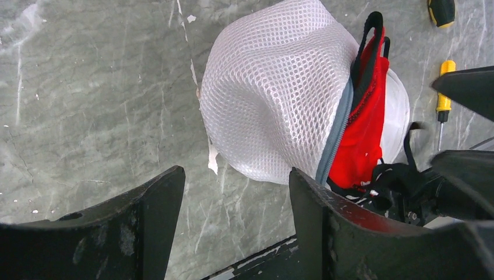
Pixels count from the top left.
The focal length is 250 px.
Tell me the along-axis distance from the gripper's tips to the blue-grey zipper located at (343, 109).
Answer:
~2.8cm
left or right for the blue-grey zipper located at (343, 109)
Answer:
right
